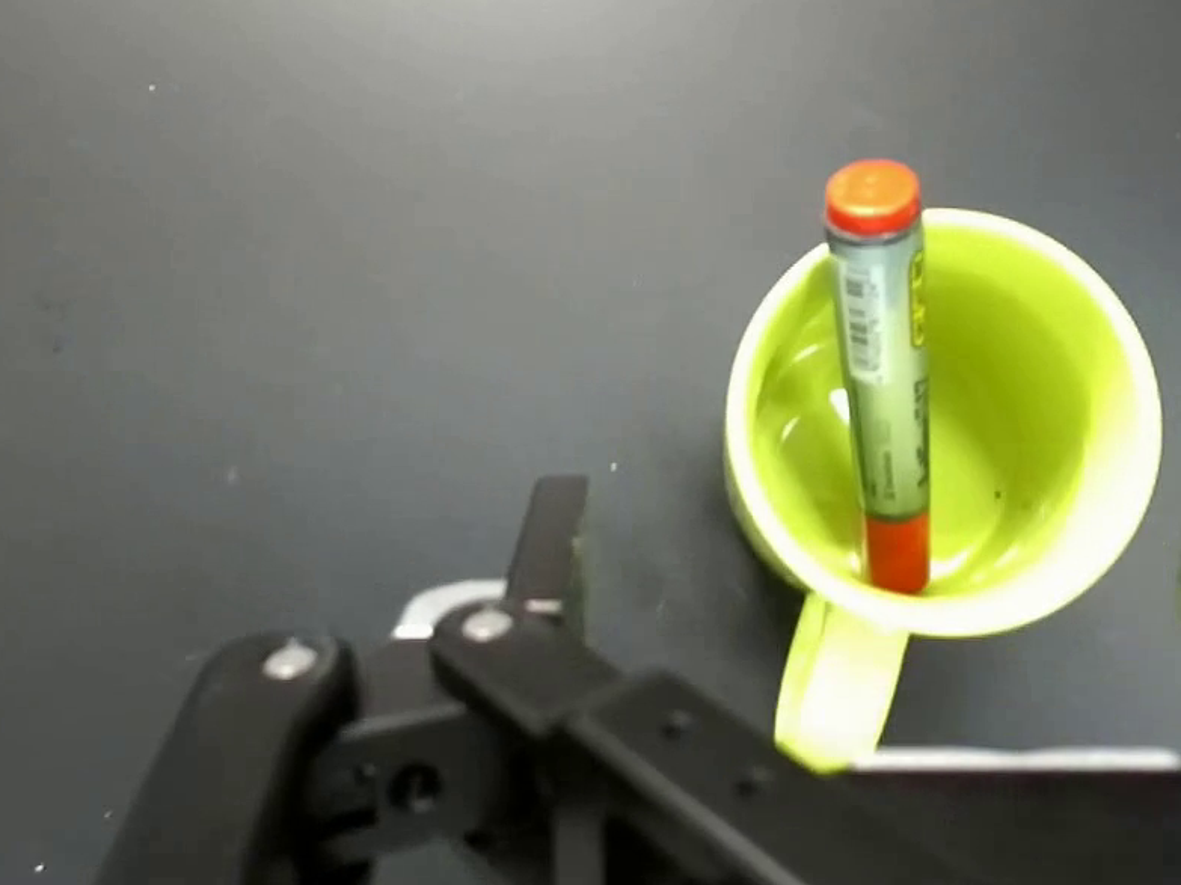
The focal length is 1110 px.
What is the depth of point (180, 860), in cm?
8.3
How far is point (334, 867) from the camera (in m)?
0.110
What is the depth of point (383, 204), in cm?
33.0
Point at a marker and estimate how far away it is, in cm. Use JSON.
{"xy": [871, 189], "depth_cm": 20.3}
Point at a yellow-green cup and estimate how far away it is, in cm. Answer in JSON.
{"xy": [1046, 407], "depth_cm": 26.6}
